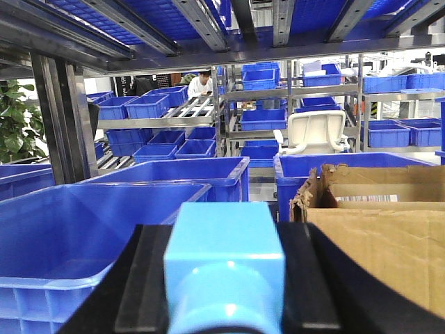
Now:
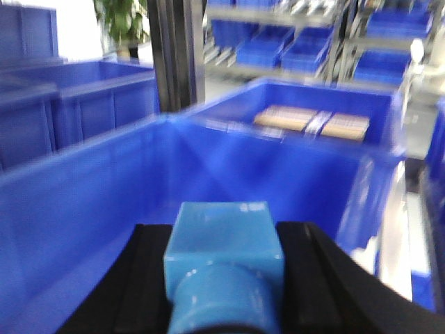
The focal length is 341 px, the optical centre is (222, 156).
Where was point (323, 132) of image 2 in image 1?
hidden
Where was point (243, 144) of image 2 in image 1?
[127, 193]
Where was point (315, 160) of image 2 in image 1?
[179, 193]
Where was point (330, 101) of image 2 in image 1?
[203, 169]
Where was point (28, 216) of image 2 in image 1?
out of view
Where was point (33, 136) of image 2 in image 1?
out of view
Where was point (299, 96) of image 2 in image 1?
[179, 169]
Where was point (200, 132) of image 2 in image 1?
[92, 191]
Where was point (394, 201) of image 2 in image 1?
hidden
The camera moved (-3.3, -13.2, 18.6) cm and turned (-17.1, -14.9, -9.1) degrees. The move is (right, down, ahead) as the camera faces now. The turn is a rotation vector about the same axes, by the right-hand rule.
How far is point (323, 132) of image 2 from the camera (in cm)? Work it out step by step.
Match in image 1: hidden, so can't triangulate
Estimated depth ≈ 76.9 cm
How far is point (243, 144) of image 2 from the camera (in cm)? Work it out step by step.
Match in image 1: (127, 193)
Lens distortion: small
With the camera's turn undone = (127, 193) rotated by (17.1, 14.9, 9.1) degrees = (221, 82)
Parallax in y = 82 − 144 = -62 px
Pixels from centre = 82 − 156 = -74 px
Depth = (focal length × move down − pixels from centre × move ahead) / parallax = (341 × (-13.2) − (-74) × 18.6) / (-62) = (-4501.2 − (-1376.4)) / (-62) = -3124.8 / (-62) = 50.4 cm
